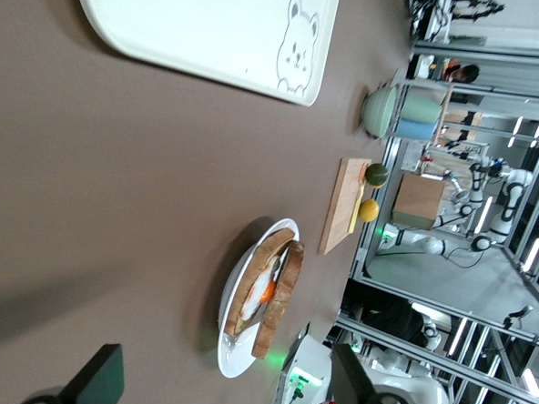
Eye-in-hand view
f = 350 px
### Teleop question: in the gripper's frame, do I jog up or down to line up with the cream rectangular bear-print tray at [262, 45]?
up

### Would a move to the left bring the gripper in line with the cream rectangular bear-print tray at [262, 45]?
no

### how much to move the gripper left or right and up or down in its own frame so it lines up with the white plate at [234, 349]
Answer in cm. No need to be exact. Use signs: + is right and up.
-1, -14

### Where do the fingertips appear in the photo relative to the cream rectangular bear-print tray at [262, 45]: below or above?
below

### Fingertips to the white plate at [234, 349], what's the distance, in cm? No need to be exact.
33

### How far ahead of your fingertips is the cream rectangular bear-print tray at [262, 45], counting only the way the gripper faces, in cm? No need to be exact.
20

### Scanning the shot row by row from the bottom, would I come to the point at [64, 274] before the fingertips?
no

